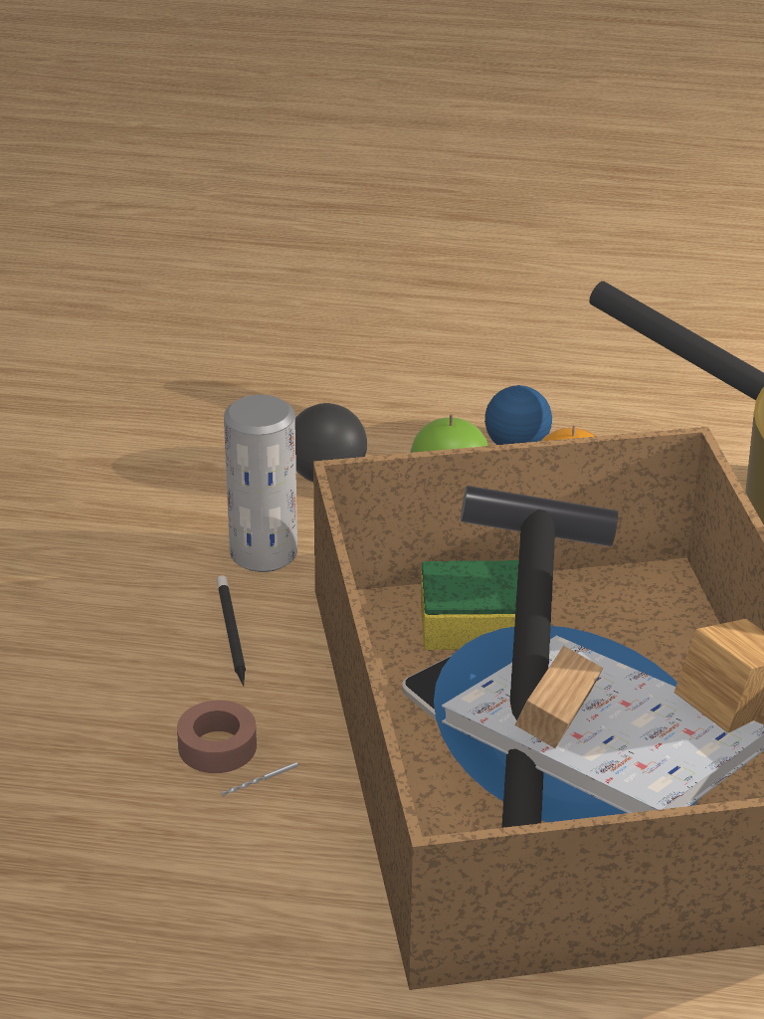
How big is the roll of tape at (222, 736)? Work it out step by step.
Actual span ≈ 5.4 cm
Opposite edges: (177, 736), (256, 736)
Span in the image = 256 − 177 = 79 px
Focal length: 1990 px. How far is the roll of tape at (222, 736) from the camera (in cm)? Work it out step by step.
Depth = focal length × actual span ÷ span in the image = 1990 × 5.4 ÷ 79 = 136.0 cm
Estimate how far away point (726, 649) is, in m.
1.27
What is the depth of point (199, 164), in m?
2.13
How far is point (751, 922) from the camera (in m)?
1.22
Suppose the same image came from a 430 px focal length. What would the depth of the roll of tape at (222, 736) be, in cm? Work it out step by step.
Depth = focal length × actual span ÷ span in the image = 430 × 5.4 ÷ 79 = 29.4 cm
